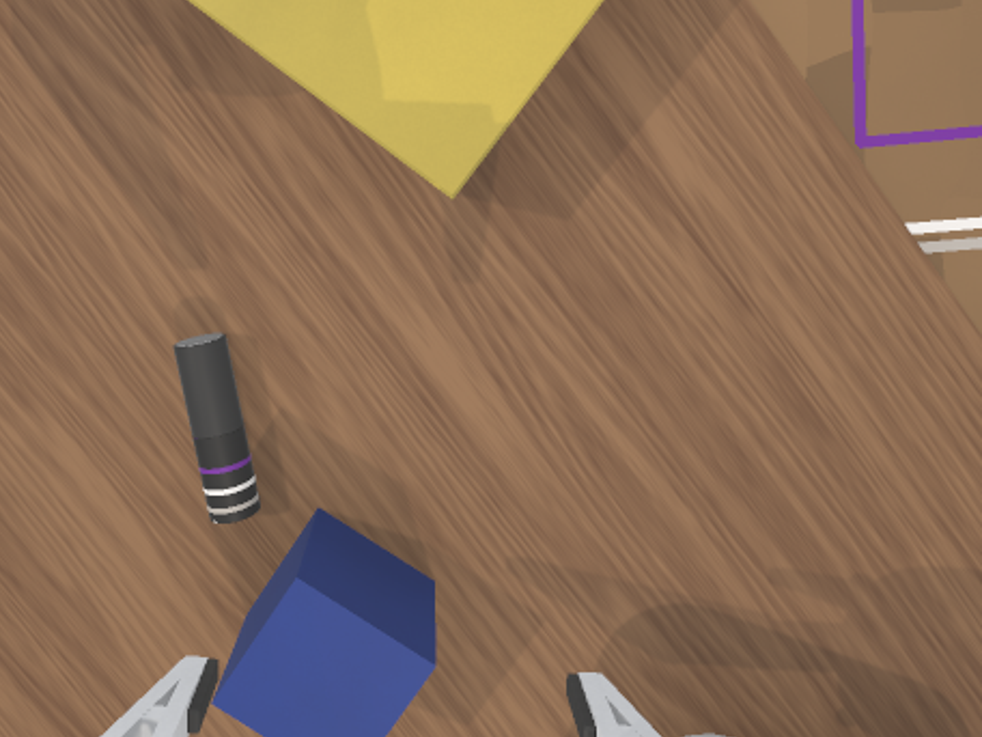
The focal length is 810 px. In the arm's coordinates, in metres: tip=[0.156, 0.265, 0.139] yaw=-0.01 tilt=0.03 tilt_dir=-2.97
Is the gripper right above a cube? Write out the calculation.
Cube: at (332, 649)
Where the gripper would land: (403, 492)
Error right in the picture ≈ -0.015 m
Error up in the picture ≈ -0.023 m
Picture right, in the arm's axes = (cos(yaw), sin(yaw)) = (cos(-0.01), sin(-0.01)) = (1.000, -0.010)
Picture up, in the arm's axes = (-sin(yaw), cos(yaw)) = (0.010, 1.000)
Move = error right × picture right + error up × picture up = -0.015 × (1.000, -0.010) + (-0.023) × (0.010, 1.000) = (-0.015, -0.023) m
Goal = tip + move = (0.156, 0.265) + (-0.015, -0.023) = (0.141, 0.242) m
Length of the move = √((-0.015)² + (-0.023)²) = 0.027 m
Lined up (within 0.02 m)? 0.027 ≥ 0.02, so no
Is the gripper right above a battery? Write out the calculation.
Battery: at (218, 427)
Where the gripper would land: (403, 492)
Error right in the picture ≈ -0.049 m
Error up in the picture ≈ 0.022 m
Picture right, in the arm's axes = (cos(yaw), sin(yaw)) = (cos(-0.01), sin(-0.01)) = (1.000, -0.010)
Picture up, in the arm's axes = (-sin(yaw), cos(yaw)) = (0.010, 1.000)
Move = error right × picture right + error up × picture up = -0.049 × (1.000, -0.010) + 0.022 × (0.010, 1.000) = (-0.049, 0.022) m
Goal = tip + move = (0.156, 0.265) + (-0.049, 0.022) = (0.107, 0.287) m
Length of the move = √((-0.049)² + 0.022²) = 0.054 m
Lined up (within 0.02 m)? 0.054 ≥ 0.02, so no
